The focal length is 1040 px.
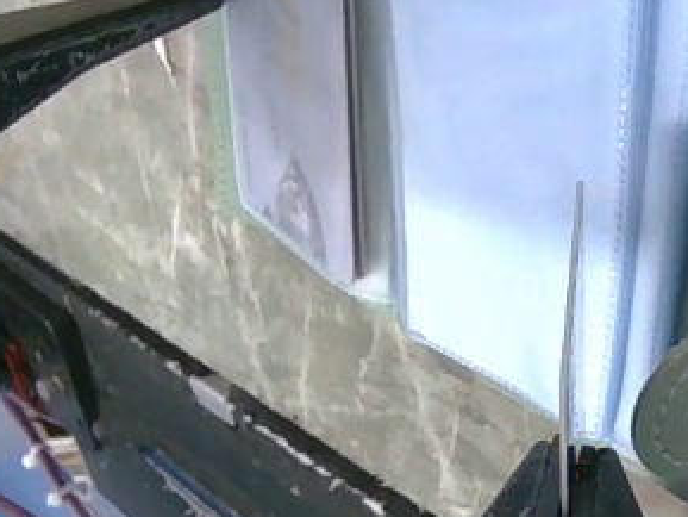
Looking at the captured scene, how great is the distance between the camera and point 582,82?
0.159 metres

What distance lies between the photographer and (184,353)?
1.296 ft

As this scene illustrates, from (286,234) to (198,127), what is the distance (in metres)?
0.060

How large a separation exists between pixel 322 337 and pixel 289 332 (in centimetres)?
1.9

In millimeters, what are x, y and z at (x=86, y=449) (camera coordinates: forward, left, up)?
(518, 115, -89)

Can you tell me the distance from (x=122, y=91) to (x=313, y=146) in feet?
0.398

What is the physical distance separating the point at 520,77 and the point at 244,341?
0.183 m

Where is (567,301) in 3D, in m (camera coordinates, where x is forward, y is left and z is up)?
(0.179, -0.039, -0.007)

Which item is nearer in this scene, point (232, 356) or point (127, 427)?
point (232, 356)

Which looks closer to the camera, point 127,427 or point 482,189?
point 482,189

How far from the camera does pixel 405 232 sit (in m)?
0.217

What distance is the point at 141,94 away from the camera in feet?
1.066

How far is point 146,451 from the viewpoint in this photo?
46.1 centimetres

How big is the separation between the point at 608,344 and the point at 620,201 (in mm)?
26

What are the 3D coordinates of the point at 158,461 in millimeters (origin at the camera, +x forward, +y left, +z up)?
(454, 73, -84)

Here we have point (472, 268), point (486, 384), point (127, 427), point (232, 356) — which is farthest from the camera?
point (127, 427)

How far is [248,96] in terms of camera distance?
24.9cm

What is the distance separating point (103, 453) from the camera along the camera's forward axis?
51.6 centimetres

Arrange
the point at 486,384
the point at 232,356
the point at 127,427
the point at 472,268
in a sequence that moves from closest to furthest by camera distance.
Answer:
the point at 472,268
the point at 486,384
the point at 232,356
the point at 127,427

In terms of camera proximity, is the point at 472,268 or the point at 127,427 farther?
the point at 127,427

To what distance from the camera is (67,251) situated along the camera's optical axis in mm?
449

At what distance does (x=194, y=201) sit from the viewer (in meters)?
0.324
